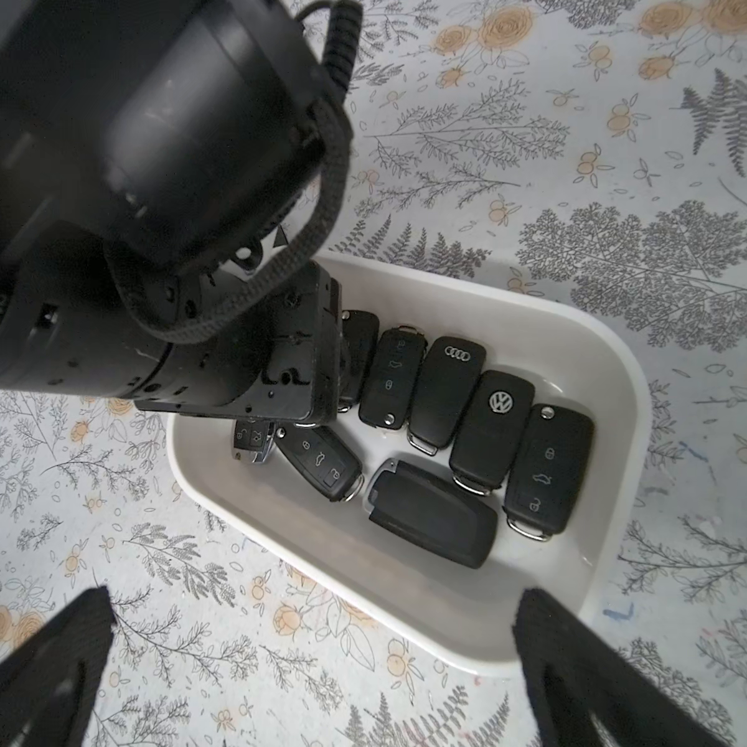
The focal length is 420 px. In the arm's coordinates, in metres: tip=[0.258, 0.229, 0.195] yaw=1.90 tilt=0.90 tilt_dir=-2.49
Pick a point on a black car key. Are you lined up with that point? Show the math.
Black car key: at (557, 439)
Spot straight below the gripper: (425, 574)
Error right in the image ≈ 0.080 m
Error up in the image ≈ 0.066 m
Image right, in the arm's axes = (cos(yaw), sin(yaw)) = (cos(1.90), sin(1.90)) = (-0.323, 0.946)
Image up, in the arm's axes = (-sin(yaw), cos(yaw)) = (-0.946, -0.323)
Move = error right × image right + error up × image up = 0.080 × (-0.323, 0.946) + 0.066 × (-0.946, -0.323) = (-0.088, 0.054) m
Goal = tip + move = (0.258, 0.229) + (-0.088, 0.054) = (0.170, 0.283) m
Distance to move = √((-0.088)² + 0.054²) = 0.103 m
Lined up (within 0.02 m)? 0.103 ≥ 0.02, so no
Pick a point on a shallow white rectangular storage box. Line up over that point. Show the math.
Shallow white rectangular storage box: at (449, 605)
Spot straight below the gripper: (425, 574)
Error right in the image ≈ 0.013 m
Error up in the image ≈ -0.014 m
Image right, in the arm's axes = (cos(yaw), sin(yaw)) = (cos(1.90), sin(1.90)) = (-0.323, 0.946)
Image up, in the arm's axes = (-sin(yaw), cos(yaw)) = (-0.946, -0.323)
Move = error right × image right + error up × image up = 0.013 × (-0.323, 0.946) + (-0.014) × (-0.946, -0.323) = (0.009, 0.017) m
Goal = tip + move = (0.258, 0.229) + (0.009, 0.017) = (0.267, 0.246) m
Distance to move = √(0.009² + 0.017²) = 0.019 m
Lined up already (within 0.02 m)? 0.019 < 0.02, so yes
